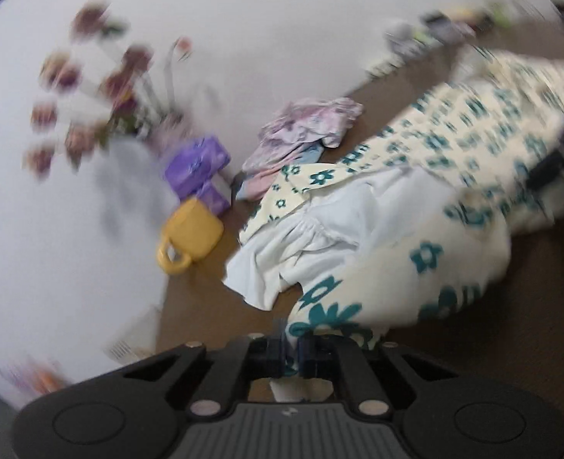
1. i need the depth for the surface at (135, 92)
That's 49.6cm.
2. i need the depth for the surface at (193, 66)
That's 64.5cm.
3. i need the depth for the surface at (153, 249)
That's 85.9cm.
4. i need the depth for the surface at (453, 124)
That's 28.3cm.
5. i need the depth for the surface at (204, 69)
That's 65.3cm.
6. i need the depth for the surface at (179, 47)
That's 51.5cm.
